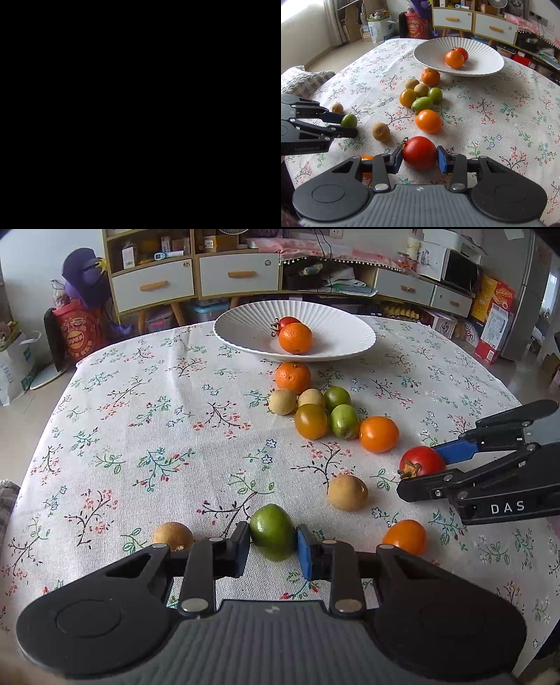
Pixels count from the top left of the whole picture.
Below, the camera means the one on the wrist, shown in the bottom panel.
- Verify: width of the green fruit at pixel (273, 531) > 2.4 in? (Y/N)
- N
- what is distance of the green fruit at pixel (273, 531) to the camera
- 5.5 in
